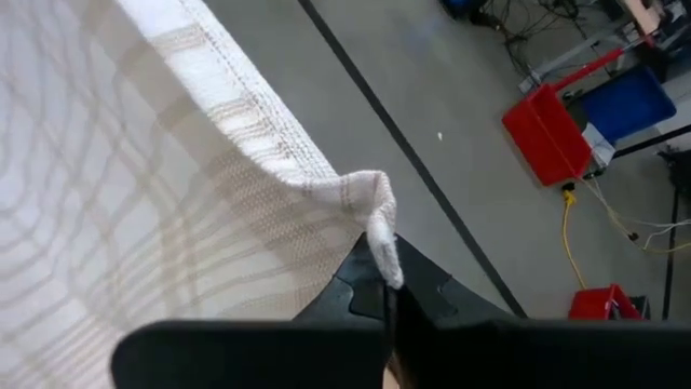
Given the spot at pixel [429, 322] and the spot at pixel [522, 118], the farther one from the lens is the spot at pixel [522, 118].
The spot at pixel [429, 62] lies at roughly 2.15 m from the camera.
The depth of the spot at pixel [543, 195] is 2.45 m.
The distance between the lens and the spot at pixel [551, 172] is 2.46 m.
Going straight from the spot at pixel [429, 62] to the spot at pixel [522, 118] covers 0.79 m.
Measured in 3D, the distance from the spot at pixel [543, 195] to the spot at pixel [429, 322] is 2.76 m.
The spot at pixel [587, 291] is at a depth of 2.33 m.
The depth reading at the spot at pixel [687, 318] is 3.05 m.
